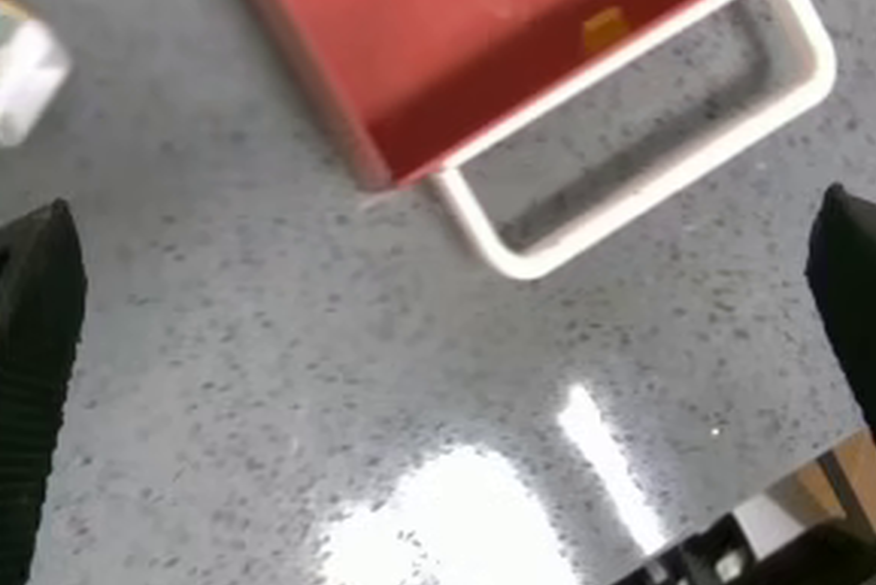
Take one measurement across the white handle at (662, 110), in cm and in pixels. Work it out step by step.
Actual size ≈ 15.1 cm
Endpoints: (468, 233), (817, 13)
Size in the image = √((817 - 468)² + (233 - 13)²) = 413 px
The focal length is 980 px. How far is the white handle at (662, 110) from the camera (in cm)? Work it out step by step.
Depth = focal length × actual size / size in the image = 980 × 15.1 / 413 = 35.8 cm
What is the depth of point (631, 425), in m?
0.376
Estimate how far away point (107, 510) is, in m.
0.349
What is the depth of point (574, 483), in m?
0.373
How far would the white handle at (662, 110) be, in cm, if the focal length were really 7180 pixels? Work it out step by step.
Depth = focal length × actual size / size in the image = 7180 × 15.1 / 413 = 262.5 cm
